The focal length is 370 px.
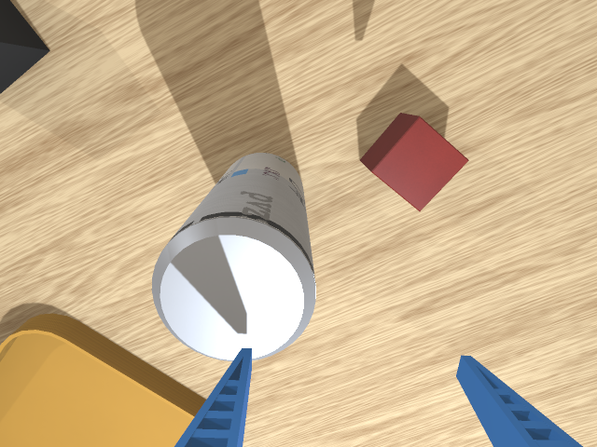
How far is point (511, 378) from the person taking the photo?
29.5 centimetres

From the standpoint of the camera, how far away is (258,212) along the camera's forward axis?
11.7 cm

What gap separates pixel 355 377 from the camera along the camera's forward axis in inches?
11.51

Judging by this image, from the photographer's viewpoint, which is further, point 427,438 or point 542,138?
point 427,438

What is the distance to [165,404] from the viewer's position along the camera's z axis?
295 millimetres

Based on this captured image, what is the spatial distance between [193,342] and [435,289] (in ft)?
0.65

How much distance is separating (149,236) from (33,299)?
10.6 cm

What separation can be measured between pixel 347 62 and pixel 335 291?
15.2cm

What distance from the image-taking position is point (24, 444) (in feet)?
1.01

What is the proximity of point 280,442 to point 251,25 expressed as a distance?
320 millimetres

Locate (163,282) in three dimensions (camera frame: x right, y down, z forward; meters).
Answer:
(-0.041, 0.018, 0.111)

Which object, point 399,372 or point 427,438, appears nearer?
point 399,372

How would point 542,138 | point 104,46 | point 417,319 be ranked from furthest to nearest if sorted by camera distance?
point 417,319 → point 542,138 → point 104,46

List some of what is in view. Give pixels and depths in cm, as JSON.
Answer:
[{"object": "can", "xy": [241, 264], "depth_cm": 10.9}, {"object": "block", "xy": [413, 159], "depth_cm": 19.8}]

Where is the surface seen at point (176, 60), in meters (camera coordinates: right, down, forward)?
(-0.071, -0.096, 0.212)

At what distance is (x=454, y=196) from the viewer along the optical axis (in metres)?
0.24

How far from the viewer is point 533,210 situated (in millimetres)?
248

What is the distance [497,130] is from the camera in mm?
230
